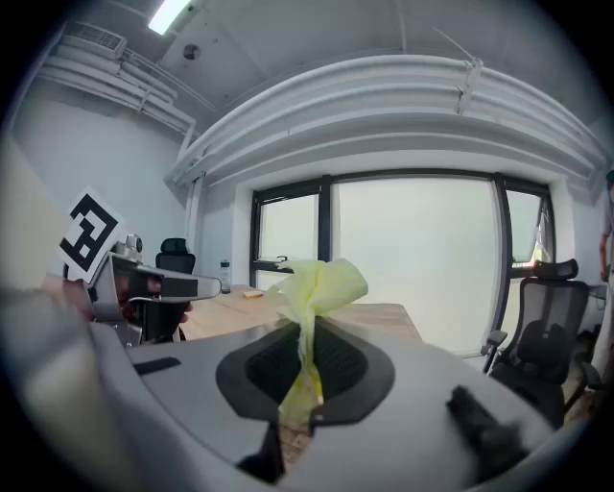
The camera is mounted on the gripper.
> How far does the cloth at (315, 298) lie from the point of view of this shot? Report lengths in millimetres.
105 mm.
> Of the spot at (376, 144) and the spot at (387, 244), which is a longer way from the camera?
The spot at (387, 244).
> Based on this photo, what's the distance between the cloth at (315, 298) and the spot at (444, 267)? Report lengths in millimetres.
1396 mm.
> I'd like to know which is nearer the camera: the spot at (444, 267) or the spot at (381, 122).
The spot at (381, 122).
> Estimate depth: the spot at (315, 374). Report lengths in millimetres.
94 mm.
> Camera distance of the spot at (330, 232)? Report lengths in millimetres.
1276 mm.
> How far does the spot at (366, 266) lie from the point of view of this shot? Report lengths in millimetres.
1224 mm.
